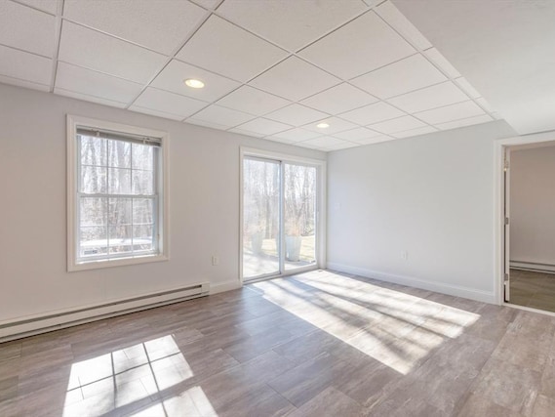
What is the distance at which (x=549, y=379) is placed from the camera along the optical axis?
2.09m

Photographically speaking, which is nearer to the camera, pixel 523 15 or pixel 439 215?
pixel 523 15

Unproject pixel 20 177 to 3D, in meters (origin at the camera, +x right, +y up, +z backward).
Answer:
(-2.54, 0.31, -2.92)

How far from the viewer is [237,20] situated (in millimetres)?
1772

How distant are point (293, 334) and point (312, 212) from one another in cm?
324

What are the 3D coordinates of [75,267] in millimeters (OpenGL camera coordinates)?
(-2205, -641, -3201)

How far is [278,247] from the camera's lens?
5253 mm

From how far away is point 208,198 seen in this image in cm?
423

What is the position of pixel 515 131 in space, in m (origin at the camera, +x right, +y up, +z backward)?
(2.99, 0.97, -3.45)

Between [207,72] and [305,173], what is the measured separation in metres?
3.46

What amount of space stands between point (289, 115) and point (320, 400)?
2971 mm

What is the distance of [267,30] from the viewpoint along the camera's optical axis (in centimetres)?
187

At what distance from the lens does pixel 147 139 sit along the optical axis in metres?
3.73

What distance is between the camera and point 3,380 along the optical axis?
221cm

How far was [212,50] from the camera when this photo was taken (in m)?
2.11

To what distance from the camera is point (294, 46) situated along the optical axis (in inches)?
80.2

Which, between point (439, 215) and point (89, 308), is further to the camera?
point (439, 215)

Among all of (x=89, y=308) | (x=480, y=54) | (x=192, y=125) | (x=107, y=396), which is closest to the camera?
(x=480, y=54)

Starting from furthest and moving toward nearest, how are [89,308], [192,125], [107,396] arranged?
1. [192,125]
2. [89,308]
3. [107,396]

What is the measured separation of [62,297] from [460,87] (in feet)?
15.1

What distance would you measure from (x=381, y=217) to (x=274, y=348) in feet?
10.5

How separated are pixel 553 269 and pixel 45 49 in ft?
27.1
